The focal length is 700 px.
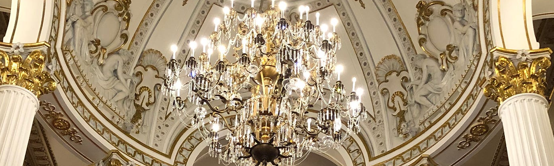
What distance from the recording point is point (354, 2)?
10522 mm

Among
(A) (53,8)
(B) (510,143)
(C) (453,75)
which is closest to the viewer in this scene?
(B) (510,143)

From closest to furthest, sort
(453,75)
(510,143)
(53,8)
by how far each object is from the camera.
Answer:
1. (510,143)
2. (53,8)
3. (453,75)

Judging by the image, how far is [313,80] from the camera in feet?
26.1

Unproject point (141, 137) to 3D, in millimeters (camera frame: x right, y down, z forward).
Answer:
(-1981, 798, 10181)

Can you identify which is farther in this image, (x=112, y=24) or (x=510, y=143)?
(x=112, y=24)

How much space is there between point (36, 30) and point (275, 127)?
281 cm

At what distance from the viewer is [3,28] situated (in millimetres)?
9436

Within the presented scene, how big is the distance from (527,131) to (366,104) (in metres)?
4.51

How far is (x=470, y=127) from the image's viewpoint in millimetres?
8799

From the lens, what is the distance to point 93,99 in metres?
9.36

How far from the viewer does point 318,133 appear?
782 centimetres

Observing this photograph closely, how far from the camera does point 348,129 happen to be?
8.23 meters

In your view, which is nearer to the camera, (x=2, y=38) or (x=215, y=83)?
(x=215, y=83)

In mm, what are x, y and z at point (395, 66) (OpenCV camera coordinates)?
(1767, -253, 10425)

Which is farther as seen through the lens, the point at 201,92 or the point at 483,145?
the point at 483,145

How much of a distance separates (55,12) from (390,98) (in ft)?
16.5

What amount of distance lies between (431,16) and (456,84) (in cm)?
106

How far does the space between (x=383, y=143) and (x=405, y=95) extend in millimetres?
782

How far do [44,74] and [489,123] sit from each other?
530cm

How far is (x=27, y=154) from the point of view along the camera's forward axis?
1049 cm

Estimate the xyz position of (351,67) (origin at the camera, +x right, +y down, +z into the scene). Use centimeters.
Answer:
(116, -25, 1088)

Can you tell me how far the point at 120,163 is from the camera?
9475 mm
